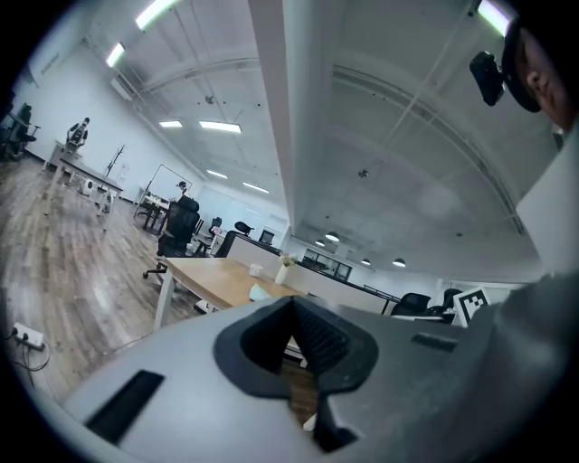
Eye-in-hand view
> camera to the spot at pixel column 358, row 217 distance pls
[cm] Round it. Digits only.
488
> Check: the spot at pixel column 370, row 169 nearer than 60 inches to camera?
No.
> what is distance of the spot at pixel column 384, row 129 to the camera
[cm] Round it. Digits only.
180
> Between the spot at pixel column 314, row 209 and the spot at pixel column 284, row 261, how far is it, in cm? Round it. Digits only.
487
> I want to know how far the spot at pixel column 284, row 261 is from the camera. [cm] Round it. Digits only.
115
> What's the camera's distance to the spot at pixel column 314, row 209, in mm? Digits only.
5741
